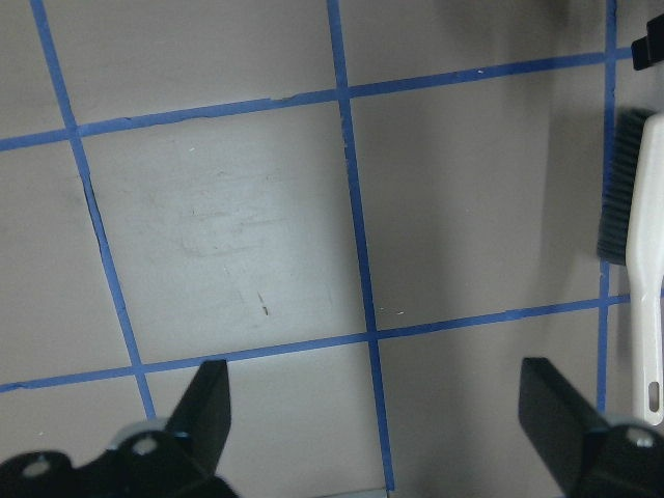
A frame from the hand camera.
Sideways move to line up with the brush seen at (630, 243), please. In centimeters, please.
23.9 cm right, approximately.
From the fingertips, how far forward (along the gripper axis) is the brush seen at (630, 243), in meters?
Around 0.278 m to go.
